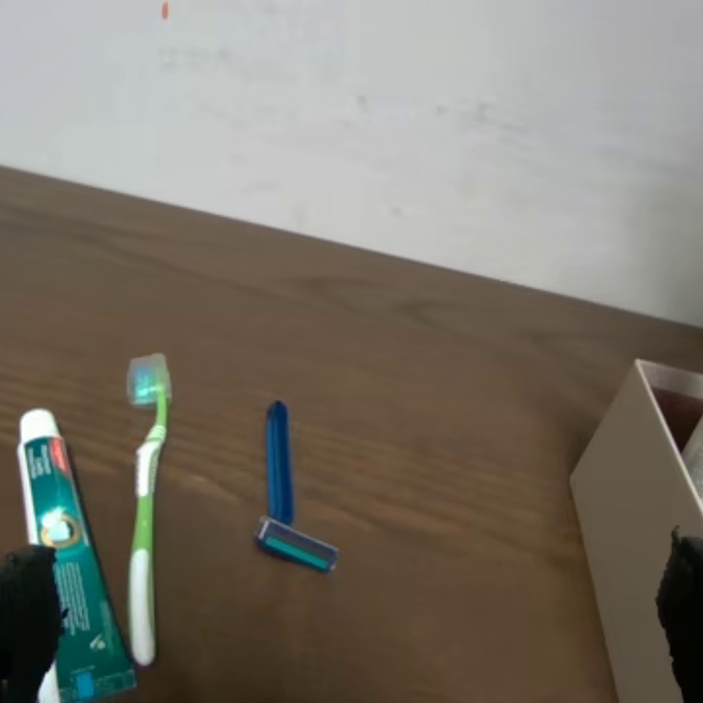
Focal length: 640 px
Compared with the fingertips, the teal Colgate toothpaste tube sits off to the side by 93 millimetres left.
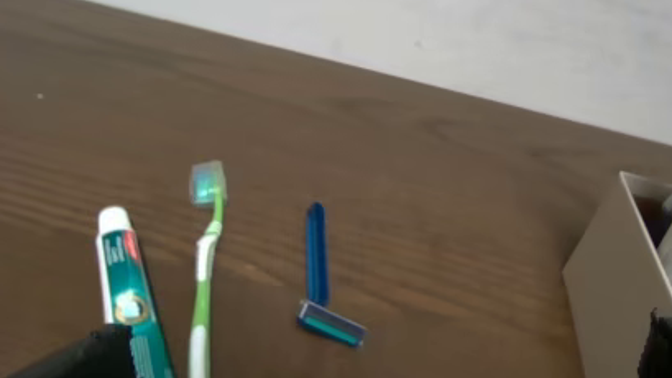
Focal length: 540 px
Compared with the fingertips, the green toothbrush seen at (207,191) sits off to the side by 116 millimetres left.
